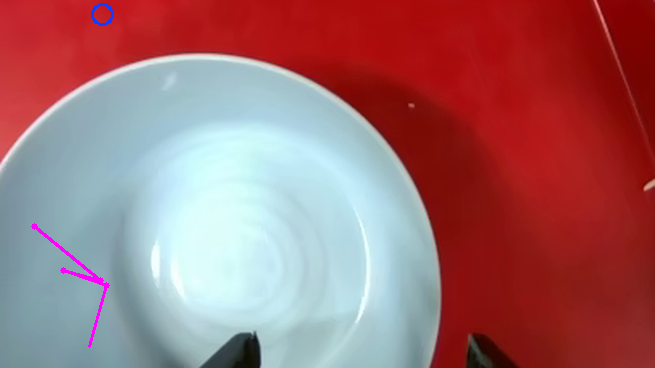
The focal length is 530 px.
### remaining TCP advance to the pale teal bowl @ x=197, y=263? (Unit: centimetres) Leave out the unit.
6.8

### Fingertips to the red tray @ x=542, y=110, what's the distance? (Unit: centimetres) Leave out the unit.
11.6

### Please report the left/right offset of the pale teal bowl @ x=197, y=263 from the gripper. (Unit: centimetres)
left 5.4

